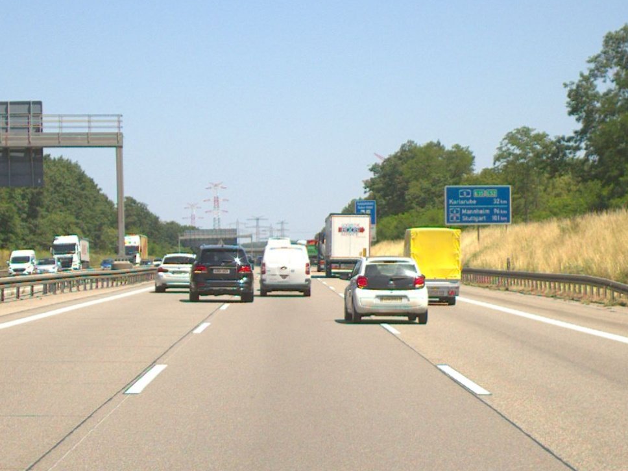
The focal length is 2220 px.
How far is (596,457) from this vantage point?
16175mm

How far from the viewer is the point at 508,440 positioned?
17.5m

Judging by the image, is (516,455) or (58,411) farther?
(58,411)

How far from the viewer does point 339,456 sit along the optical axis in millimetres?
16035

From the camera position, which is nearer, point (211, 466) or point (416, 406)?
point (211, 466)

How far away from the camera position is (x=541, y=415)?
66.2 ft

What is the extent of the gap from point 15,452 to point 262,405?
5.21 metres

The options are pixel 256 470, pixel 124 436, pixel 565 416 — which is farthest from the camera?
pixel 565 416

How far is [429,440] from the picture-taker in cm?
1748

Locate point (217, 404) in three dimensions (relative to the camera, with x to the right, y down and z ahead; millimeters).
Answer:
(-938, 1622, 21431)

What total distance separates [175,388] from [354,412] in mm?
3719

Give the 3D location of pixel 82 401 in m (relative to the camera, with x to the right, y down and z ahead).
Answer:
(-2.23, 1.60, 21.40)

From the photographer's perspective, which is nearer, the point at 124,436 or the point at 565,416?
the point at 124,436

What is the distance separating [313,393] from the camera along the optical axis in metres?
23.0

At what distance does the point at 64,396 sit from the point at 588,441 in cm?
678

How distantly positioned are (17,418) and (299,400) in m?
3.48

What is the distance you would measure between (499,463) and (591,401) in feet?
21.6

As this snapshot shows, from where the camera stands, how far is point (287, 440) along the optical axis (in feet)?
57.0

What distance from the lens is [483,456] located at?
16.1 meters

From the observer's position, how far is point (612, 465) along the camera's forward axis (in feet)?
51.0

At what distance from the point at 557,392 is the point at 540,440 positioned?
19.5ft

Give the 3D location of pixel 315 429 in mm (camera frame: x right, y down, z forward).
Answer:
(15, 1603, 18483)

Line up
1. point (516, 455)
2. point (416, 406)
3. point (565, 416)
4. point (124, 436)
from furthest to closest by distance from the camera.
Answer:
point (416, 406)
point (565, 416)
point (124, 436)
point (516, 455)
